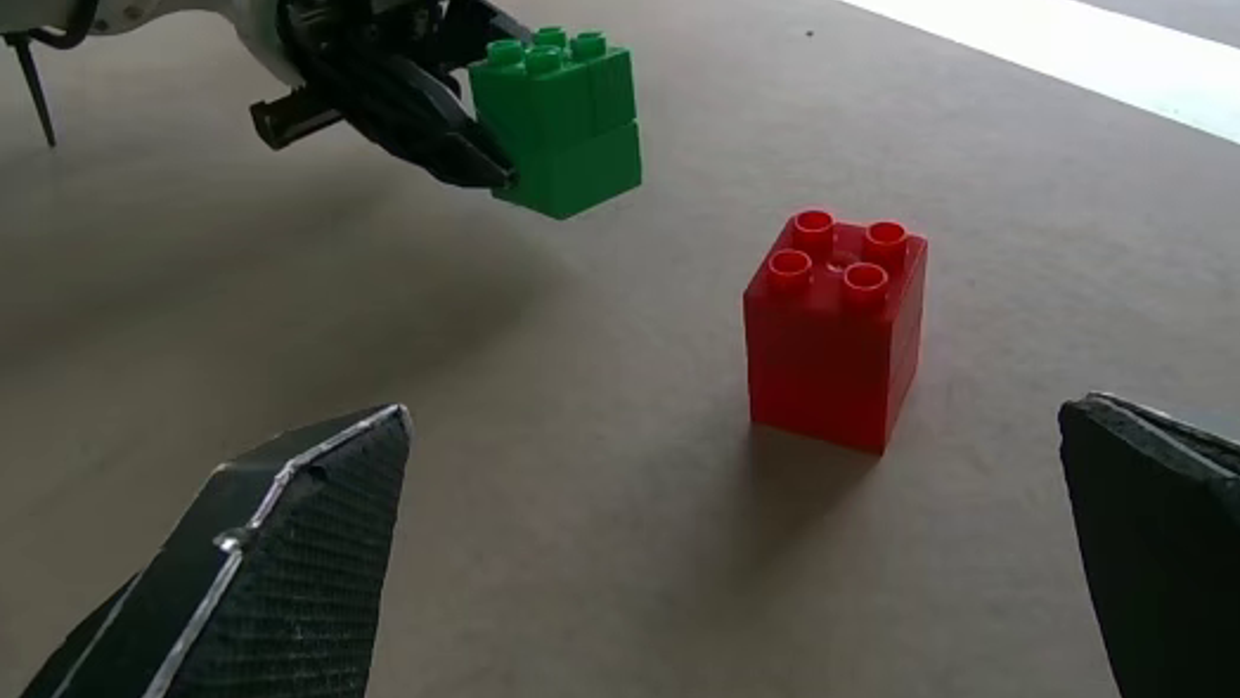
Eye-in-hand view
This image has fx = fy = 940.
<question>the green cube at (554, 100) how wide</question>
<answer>3.9 centimeters</answer>
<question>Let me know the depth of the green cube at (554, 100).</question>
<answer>24.0 centimeters</answer>
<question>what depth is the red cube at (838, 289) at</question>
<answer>18.6 centimeters</answer>
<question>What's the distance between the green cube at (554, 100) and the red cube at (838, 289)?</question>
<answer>9.7 centimeters</answer>
